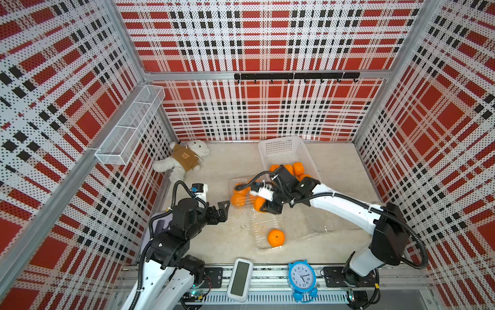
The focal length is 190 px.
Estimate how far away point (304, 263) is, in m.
0.76
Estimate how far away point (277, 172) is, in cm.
62.4
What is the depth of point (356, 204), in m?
0.49
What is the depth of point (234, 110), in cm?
110.5
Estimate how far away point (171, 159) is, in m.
1.03
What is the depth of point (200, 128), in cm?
120.4
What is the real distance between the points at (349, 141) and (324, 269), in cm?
83.1
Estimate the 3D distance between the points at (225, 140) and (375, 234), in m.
1.03
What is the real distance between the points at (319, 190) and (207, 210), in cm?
36.7
